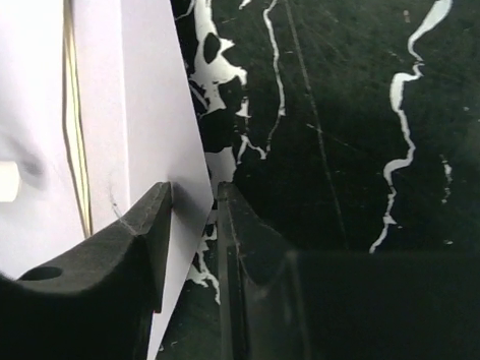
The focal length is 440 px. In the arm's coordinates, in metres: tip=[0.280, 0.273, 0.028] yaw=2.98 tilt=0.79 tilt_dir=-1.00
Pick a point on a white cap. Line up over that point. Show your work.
White cap: at (2, 170)
Where the gripper would land: (205, 182)
Gap right in the image ≈ -0.084 m
Gap up in the image ≈ -0.006 m, after correcting for the viewing angle (in raw pixels, the point is above the landing spot)
Image right, in the arm's axes = (cos(yaw), sin(yaw)) = (cos(2.98), sin(2.98)) = (-0.987, 0.161)
Image up, in the arm's axes = (-sin(yaw), cos(yaw)) = (-0.161, -0.987)
Move = gap right × image right + gap up × image up = -0.084 × (-0.987, 0.161) + (-0.006) × (-0.161, -0.987) = (0.084, -0.008) m
Goal = tip + move = (0.280, 0.273) + (0.084, -0.008) = (0.364, 0.265) m
Distance to move = √(0.084² + (-0.008)²) = 0.084 m
Lined up to begin with (within 0.02 m)? 0.084 ≥ 0.02, so no
